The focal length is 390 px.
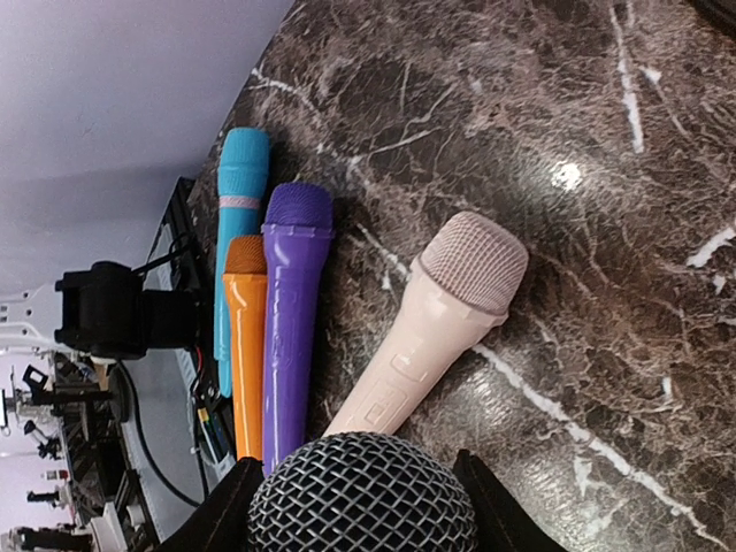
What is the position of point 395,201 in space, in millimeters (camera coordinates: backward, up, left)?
(-237, 46, -23)

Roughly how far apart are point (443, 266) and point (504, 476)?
0.373 ft

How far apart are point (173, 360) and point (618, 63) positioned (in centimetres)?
53.1

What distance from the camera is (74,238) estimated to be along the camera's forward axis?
482mm

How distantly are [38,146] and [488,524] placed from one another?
54.0 cm

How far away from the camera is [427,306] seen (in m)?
0.16

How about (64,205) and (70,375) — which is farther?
(70,375)

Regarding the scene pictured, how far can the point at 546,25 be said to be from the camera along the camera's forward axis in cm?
16.9

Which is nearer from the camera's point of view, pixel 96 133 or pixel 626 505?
pixel 626 505

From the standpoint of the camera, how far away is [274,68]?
1.162 ft

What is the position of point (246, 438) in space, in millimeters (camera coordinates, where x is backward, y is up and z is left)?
(-278, -124, 85)

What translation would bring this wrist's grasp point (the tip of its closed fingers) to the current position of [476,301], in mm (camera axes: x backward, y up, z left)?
(-59, 42, -47)

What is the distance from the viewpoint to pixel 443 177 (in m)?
0.21

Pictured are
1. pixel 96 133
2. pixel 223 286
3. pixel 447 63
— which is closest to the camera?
pixel 447 63

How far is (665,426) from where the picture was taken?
123 millimetres

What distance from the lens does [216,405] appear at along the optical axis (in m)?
0.36

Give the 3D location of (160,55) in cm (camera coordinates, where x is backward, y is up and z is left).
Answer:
(-35.8, 24.9, 22.2)

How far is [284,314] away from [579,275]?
6.88 inches

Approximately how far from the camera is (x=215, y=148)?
1.404 feet

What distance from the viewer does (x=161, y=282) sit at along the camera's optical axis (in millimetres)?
506

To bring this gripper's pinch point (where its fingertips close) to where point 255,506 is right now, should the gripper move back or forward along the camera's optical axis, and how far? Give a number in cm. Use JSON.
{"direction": "back", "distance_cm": 2.0}

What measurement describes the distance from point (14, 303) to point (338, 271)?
304mm

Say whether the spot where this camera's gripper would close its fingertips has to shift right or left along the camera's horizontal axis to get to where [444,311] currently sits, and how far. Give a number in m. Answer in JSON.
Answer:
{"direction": "right", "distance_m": 0.035}

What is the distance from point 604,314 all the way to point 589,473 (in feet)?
0.24

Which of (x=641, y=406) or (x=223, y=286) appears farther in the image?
(x=223, y=286)

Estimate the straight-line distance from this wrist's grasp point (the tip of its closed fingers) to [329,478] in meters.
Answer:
0.02

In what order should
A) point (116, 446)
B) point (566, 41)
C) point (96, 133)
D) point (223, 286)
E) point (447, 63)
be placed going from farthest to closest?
point (116, 446) → point (96, 133) → point (223, 286) → point (447, 63) → point (566, 41)
